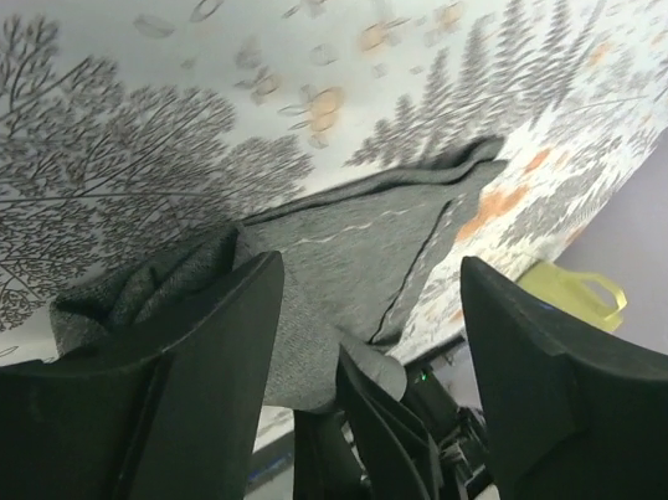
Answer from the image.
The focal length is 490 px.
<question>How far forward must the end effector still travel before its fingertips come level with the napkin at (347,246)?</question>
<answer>That'd be 0.047 meters.</answer>
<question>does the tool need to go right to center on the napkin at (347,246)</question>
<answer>No</answer>
